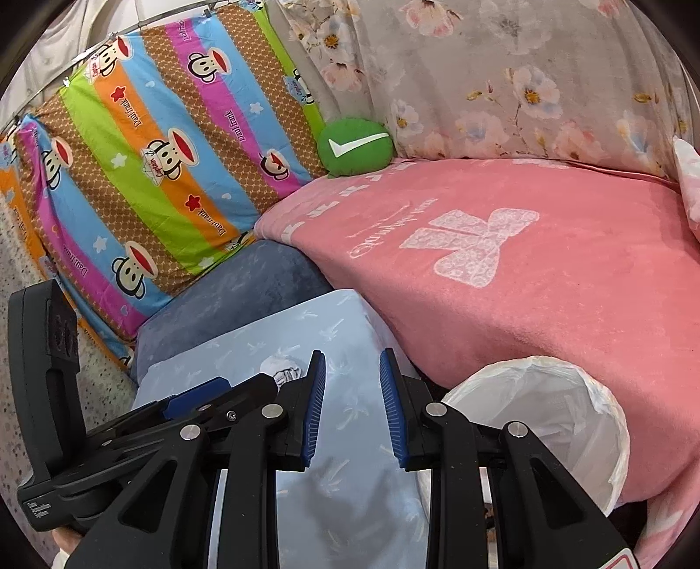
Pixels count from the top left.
> farther from camera: the bin at x=569, y=412 or the tissue at x=280, y=368?
the tissue
> farther from camera: the striped monkey cushion at x=153, y=175 or the point at x=575, y=297?
the striped monkey cushion at x=153, y=175
> farther from camera: the point at x=167, y=131 or the point at x=460, y=299?
the point at x=167, y=131
> farther from camera: the point at x=528, y=173 or the point at x=530, y=422?
the point at x=528, y=173
> Depth to the point at x=282, y=156, please. In cm, please.
106.3 centimetres
> What distance separates the point at x=282, y=156 from the bin at x=569, y=412, in cm?
126.8 centimetres
> At what distance from the camera does the point at x=242, y=261 appear, in cm?
99.3 centimetres
